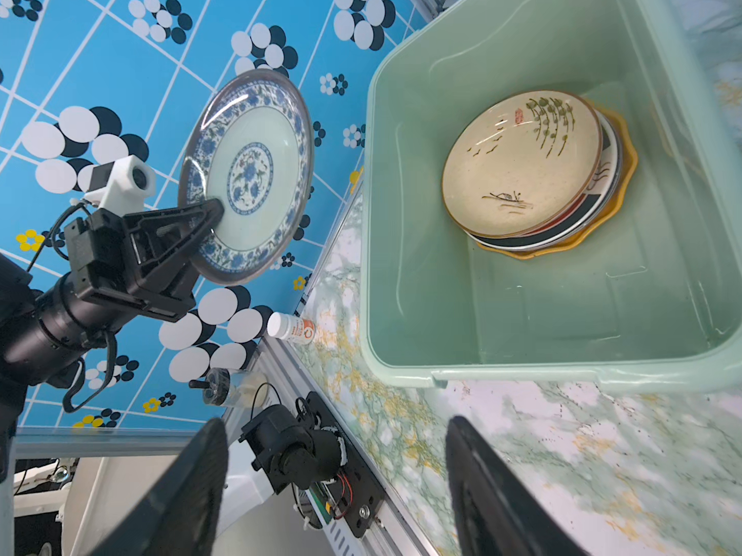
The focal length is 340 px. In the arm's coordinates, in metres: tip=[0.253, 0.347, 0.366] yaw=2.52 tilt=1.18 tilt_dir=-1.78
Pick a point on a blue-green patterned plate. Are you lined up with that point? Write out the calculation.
Blue-green patterned plate: at (251, 178)
Where the gripper would land if lowered straight down: (601, 460)
Error right in the image ≈ -0.110 m
Error up in the image ≈ 0.172 m
Image right, in the arm's axes = (cos(yaw), sin(yaw)) = (cos(2.52), sin(2.52)) = (-0.813, 0.582)
Image up, in the arm's axes = (-sin(yaw), cos(yaw)) = (-0.582, -0.813)
Move = error right · image right + error up · image up = -0.110 · (-0.813, 0.582) + 0.172 · (-0.582, -0.813) = (-0.011, -0.204) m
Goal = tip + move = (0.253, 0.347) + (-0.011, -0.204) = (0.242, 0.143) m
Distance to move = √((-0.011)² + (-0.204)²) = 0.204 m
Lined up (within 0.02 m)? 0.204 ≥ 0.02, so no
